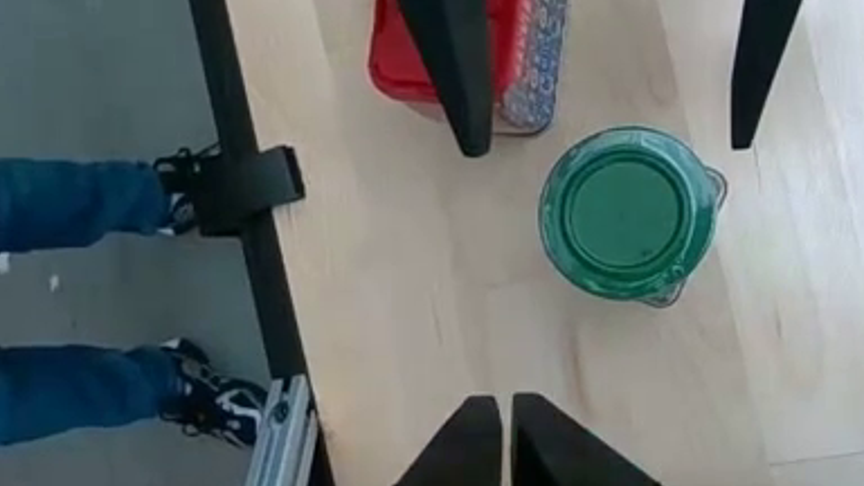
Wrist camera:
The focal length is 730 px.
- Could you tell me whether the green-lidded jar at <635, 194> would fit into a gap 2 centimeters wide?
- no
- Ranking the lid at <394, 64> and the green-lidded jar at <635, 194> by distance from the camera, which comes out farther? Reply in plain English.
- Of the lid at <394, 64> and the green-lidded jar at <635, 194>, the one sitting further away is the lid.
